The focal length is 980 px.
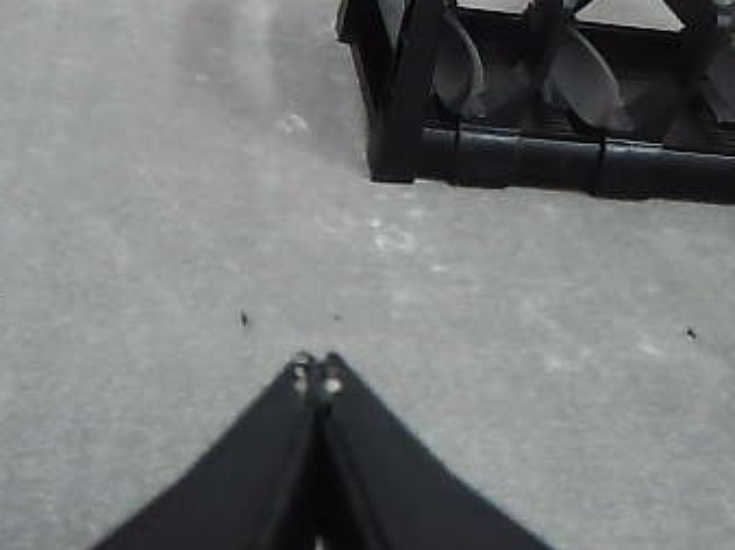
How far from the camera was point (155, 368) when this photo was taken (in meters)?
0.278

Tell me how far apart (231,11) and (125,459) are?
25.5cm

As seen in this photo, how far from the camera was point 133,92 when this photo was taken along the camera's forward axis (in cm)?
38.0

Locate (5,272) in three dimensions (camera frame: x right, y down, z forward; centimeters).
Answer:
(-10.9, -0.1, 29.3)

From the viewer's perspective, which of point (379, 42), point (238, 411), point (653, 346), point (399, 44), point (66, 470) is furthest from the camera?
point (379, 42)

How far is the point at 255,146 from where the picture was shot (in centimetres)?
36.9

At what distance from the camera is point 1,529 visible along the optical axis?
233mm

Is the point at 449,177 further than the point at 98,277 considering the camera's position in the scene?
Yes

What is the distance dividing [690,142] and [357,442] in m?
0.337

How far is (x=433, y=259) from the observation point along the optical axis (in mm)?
340

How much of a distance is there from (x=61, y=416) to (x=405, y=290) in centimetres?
11.8

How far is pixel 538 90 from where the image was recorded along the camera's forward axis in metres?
0.411

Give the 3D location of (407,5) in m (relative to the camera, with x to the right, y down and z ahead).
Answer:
(0.014, -0.095, 0.343)

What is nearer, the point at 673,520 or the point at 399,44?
the point at 673,520

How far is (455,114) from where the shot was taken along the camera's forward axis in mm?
368

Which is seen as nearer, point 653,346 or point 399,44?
point 653,346

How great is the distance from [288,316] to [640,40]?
0.258 meters

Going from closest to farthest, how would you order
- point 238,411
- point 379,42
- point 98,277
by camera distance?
point 238,411
point 98,277
point 379,42

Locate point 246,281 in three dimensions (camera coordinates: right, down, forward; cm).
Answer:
(-3.8, 0.2, 31.3)

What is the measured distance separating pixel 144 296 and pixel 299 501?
0.653ft

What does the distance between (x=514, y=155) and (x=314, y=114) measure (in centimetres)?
8.2

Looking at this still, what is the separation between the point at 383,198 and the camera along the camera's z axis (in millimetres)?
360

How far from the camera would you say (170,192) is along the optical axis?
338mm
